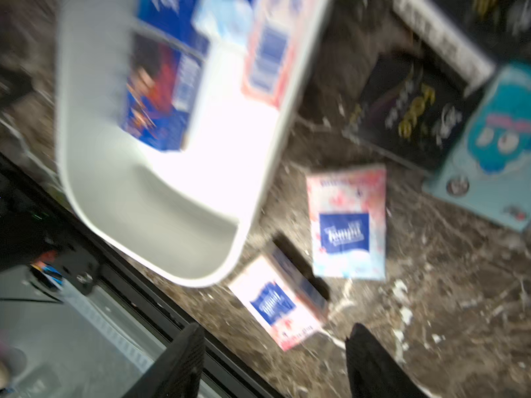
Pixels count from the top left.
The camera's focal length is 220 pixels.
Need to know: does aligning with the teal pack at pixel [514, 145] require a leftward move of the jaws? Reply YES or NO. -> NO
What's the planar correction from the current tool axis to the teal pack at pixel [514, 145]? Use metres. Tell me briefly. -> It's 0.132 metres to the right and 0.060 metres up.
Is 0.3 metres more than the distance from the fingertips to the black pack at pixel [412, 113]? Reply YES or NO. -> YES
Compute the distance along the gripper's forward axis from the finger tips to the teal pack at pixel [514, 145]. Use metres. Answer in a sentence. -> Moving straight along its axis, the tool tip reaches the level of the teal pack at pixel [514, 145] after 0.061 metres.
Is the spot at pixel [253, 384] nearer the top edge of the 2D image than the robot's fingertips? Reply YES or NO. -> NO.
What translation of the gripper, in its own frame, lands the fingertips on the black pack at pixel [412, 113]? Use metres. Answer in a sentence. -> It's 0.086 metres to the right, 0.072 metres up and 0.086 metres forward in the gripper's frame.
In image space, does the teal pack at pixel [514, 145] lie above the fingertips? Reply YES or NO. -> YES.
